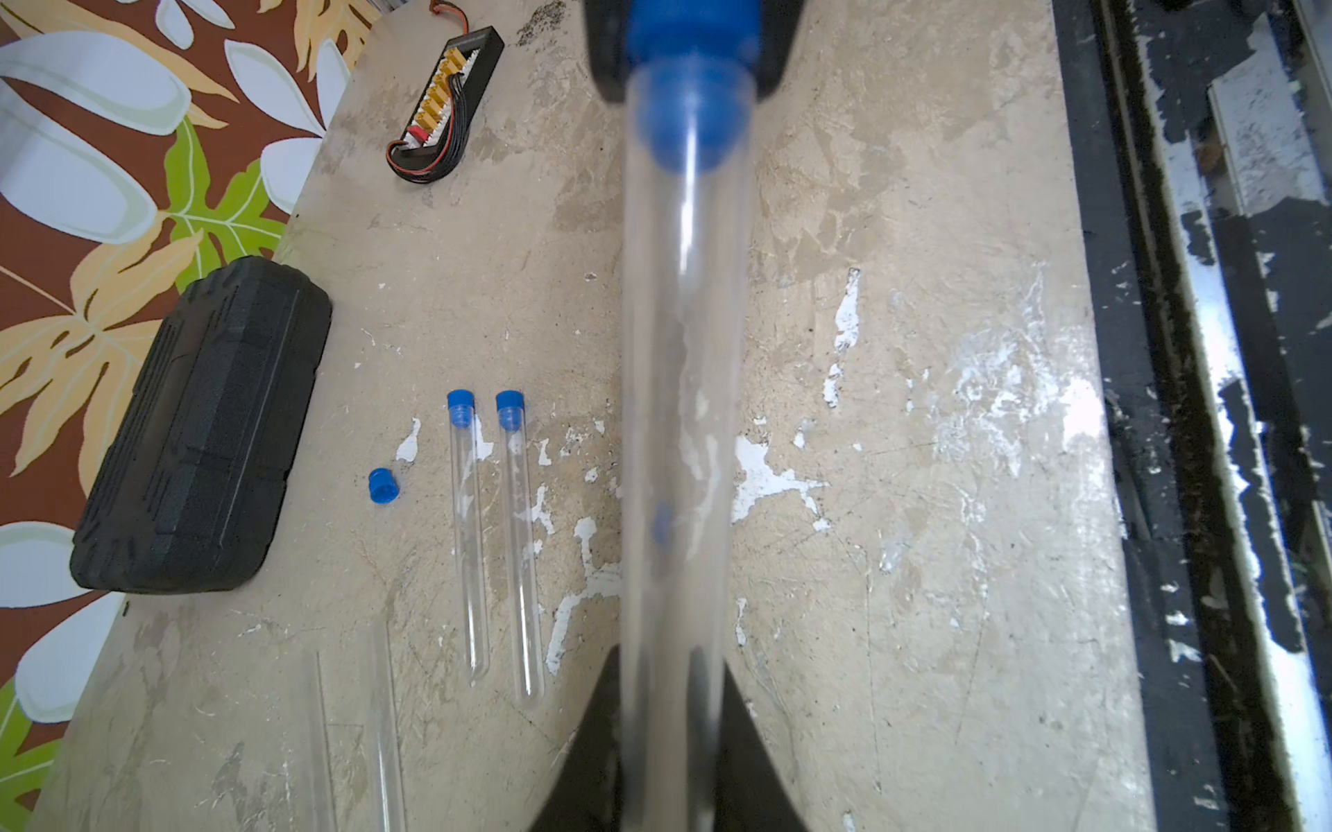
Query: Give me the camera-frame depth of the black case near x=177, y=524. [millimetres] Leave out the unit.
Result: 307
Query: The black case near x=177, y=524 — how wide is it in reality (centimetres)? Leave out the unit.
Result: 14.4
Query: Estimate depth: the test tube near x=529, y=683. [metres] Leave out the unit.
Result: 0.235
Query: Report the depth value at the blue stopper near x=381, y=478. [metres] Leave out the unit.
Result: 0.315
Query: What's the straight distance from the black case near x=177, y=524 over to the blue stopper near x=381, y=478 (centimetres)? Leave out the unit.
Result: 13.4
